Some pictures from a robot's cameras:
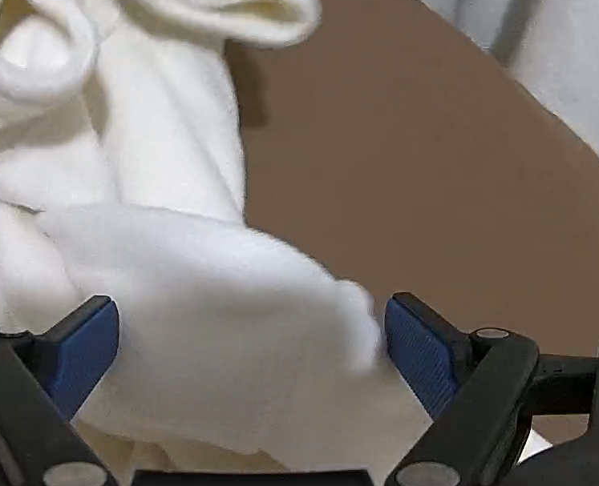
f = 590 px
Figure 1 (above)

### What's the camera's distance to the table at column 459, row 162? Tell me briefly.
About 35.6 centimeters.

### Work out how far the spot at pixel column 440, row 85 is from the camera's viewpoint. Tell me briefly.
Around 43.6 centimeters.

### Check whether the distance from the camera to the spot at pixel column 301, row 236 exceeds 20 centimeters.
Yes

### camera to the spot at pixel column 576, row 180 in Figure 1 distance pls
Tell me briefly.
That's 38.6 centimeters.

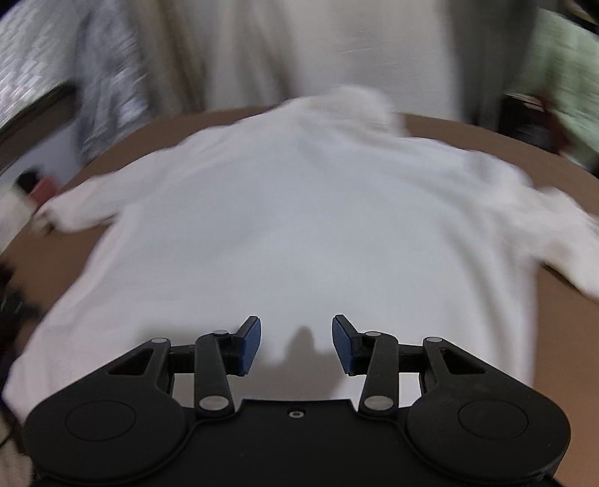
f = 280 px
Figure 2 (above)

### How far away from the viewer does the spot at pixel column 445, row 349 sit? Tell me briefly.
8.3 centimeters, roughly.

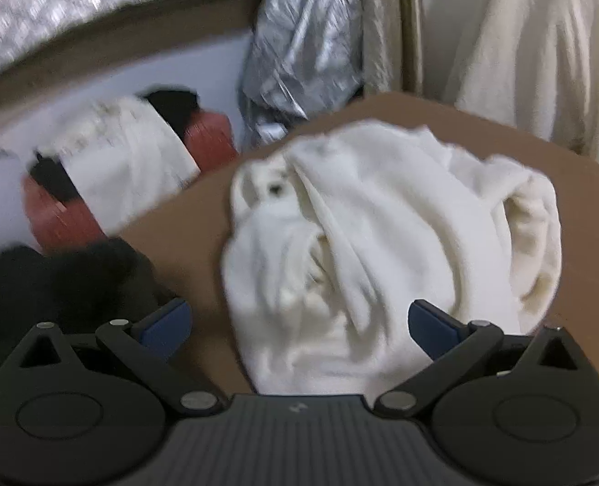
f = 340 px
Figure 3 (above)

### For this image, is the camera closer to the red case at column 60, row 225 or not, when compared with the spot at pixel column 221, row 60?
Yes

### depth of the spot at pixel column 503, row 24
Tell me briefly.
The camera is 64.8 centimeters from the spot at pixel column 503, row 24.

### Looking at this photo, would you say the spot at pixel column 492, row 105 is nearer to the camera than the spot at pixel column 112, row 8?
No

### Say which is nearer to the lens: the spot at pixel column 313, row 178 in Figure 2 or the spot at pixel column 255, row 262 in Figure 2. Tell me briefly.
The spot at pixel column 255, row 262 in Figure 2 sits closer.

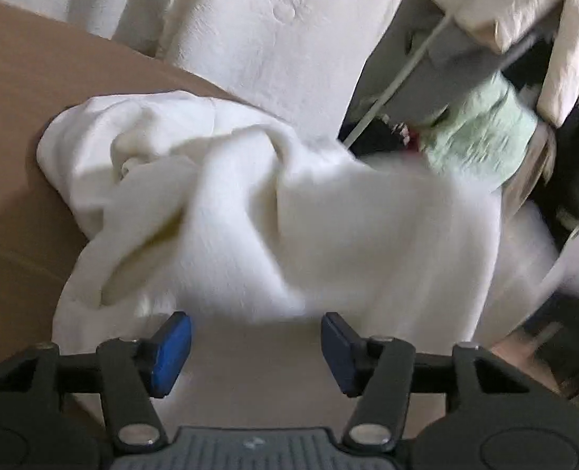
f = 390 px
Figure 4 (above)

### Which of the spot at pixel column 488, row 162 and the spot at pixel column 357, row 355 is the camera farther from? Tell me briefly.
It's the spot at pixel column 488, row 162.

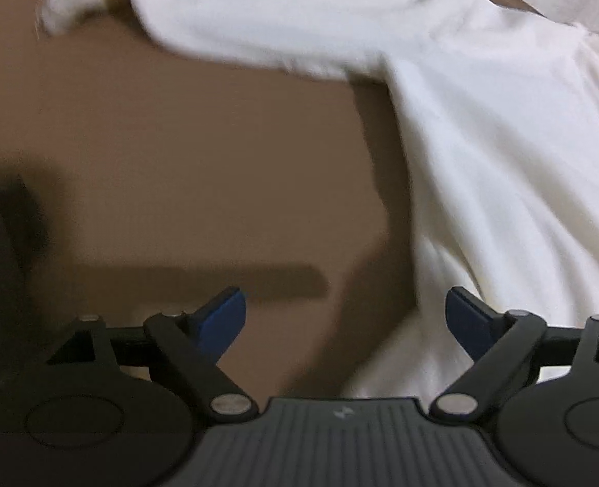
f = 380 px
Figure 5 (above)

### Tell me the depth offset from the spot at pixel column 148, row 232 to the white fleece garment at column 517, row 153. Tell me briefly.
Around 5.9 centimeters deeper.

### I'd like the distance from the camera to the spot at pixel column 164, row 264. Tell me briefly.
It's roughly 20.0 centimeters from the lens.

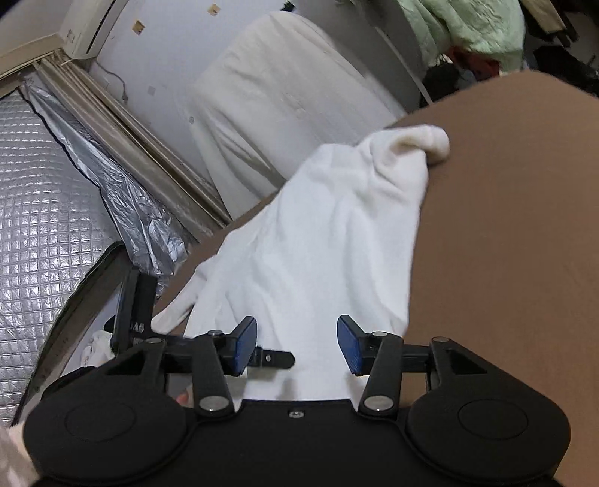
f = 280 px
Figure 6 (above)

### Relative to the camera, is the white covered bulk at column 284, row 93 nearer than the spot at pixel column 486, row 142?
No

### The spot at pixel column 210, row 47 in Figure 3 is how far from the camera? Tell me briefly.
About 85.9 centimeters from the camera.

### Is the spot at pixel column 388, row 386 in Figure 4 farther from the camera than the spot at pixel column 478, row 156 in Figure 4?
No

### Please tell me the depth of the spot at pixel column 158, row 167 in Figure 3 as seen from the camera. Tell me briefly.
Approximately 60.0 centimeters.

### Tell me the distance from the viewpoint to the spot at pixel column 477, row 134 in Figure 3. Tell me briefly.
Maybe 57.6 centimeters.

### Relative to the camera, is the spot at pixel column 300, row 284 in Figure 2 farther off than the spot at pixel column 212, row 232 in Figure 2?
No

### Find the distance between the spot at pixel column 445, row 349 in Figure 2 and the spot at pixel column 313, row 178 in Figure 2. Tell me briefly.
Looks like 28.6 centimeters.

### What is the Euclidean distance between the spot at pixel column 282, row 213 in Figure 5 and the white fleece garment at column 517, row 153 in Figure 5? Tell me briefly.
About 19.4 centimeters.

